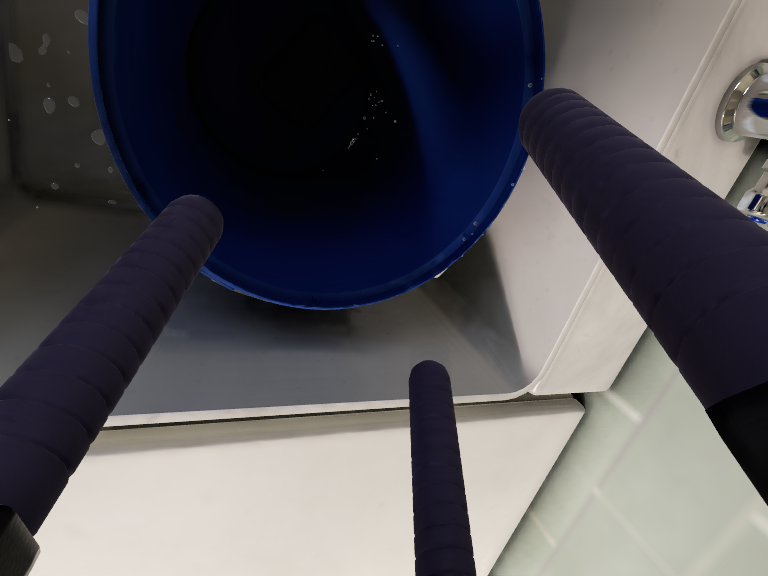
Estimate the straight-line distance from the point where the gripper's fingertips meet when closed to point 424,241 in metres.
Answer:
0.227

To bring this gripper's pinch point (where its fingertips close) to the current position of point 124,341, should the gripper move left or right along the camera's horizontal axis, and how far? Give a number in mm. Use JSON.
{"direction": "left", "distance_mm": 52}

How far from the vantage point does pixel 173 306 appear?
0.099 metres

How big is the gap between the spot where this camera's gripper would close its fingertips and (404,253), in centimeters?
22.4

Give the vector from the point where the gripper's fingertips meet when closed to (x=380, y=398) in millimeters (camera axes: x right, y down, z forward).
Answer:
(-4, 98, 180)

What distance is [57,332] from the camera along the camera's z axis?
7.7 cm

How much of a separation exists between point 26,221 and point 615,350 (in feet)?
1.887

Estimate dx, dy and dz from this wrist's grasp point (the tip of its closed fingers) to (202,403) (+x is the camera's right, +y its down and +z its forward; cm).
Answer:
(-11.8, 8.7, 12.7)

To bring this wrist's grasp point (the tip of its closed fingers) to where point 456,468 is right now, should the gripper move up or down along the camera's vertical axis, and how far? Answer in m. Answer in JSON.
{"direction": "down", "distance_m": 0.072}

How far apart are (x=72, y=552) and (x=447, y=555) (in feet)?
1.029

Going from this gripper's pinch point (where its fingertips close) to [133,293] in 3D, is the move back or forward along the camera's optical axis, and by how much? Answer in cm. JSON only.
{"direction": "back", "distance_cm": 5.2}

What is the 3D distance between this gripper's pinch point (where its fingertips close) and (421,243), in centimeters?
22.7

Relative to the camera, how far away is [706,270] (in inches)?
1.80

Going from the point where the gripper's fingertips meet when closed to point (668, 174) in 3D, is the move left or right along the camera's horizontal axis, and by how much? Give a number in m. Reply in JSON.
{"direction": "right", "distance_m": 0.040}

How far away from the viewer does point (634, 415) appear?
1.377 ft

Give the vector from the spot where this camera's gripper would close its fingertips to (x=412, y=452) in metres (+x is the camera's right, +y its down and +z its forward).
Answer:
(0.008, 0.069, 0.002)

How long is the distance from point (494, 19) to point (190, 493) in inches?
16.01

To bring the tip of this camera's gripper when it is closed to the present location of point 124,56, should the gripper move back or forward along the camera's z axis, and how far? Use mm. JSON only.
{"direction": "forward", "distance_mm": 87}

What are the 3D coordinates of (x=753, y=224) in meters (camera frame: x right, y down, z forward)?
(0.044, -0.008, 0.049)

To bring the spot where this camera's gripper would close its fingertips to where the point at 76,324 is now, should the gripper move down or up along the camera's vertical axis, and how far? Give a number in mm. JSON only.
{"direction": "down", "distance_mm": 20}
